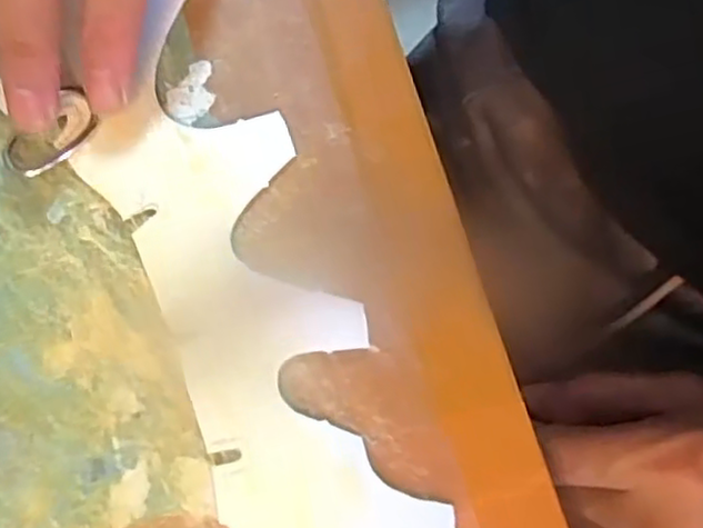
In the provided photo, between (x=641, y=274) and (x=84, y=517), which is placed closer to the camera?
(x=84, y=517)

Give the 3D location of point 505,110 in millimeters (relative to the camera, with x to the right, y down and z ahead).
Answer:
(81, -82, 412)

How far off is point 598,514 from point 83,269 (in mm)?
202

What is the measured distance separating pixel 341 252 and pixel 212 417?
6.1cm

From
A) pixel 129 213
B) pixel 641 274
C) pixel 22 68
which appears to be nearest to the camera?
pixel 22 68

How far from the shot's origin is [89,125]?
0.226 meters

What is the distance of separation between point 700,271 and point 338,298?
215mm

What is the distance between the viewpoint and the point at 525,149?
415mm

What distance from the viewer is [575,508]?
0.295 m

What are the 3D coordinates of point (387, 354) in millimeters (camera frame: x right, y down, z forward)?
(10, 27, 229)

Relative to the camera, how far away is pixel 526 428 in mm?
231

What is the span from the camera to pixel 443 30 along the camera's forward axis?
1.479 feet

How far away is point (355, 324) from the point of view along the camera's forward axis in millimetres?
228

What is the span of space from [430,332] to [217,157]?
0.084 m

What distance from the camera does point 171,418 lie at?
218 mm

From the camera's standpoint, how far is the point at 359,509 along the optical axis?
216 mm

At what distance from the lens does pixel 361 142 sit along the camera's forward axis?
23.9 centimetres

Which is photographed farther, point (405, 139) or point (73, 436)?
point (405, 139)

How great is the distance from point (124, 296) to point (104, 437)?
0.041 meters

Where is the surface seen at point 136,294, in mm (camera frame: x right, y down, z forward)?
(-64, 9, 220)

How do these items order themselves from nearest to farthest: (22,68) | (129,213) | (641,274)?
(22,68)
(129,213)
(641,274)

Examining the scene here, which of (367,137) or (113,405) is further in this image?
(367,137)

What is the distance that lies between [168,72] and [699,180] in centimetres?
24.1
